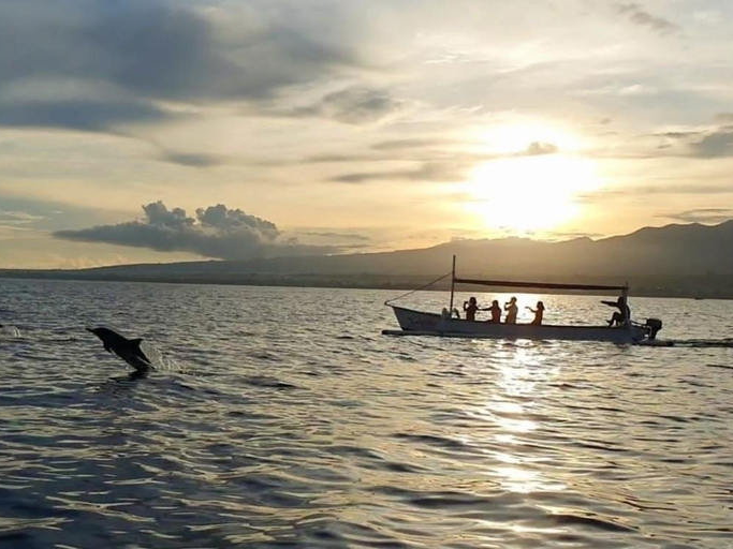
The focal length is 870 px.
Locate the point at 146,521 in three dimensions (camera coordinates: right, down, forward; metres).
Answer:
(-3.04, 3.42, 11.95)

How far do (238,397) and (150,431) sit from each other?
616 cm

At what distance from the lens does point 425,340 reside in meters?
54.2

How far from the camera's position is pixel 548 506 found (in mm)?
13444

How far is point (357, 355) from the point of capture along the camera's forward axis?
1652 inches

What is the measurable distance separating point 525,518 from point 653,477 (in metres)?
4.34

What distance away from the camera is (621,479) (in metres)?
15.7

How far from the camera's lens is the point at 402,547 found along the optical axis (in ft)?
36.9

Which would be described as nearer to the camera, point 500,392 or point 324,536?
point 324,536

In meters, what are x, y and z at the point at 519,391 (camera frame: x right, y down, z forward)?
(5.18, 3.97, 29.35)

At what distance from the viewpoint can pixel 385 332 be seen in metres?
59.4

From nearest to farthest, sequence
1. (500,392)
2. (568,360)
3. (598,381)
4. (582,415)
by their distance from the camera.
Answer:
(582,415) → (500,392) → (598,381) → (568,360)

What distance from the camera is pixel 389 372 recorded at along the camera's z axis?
111ft

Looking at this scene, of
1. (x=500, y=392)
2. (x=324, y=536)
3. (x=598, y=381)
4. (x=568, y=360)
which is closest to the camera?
(x=324, y=536)

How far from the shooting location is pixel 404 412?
23.2 metres

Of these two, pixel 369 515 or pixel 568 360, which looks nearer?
pixel 369 515

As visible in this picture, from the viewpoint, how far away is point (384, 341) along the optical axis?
174 ft

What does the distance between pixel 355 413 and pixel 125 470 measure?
8547 mm

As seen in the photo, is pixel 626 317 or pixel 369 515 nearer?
pixel 369 515

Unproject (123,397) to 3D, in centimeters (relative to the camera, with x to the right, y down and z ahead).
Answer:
(-671, 340, 2393)

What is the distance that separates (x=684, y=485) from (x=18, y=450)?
39.9ft

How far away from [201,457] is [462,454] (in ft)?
17.0

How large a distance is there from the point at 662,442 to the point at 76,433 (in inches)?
512
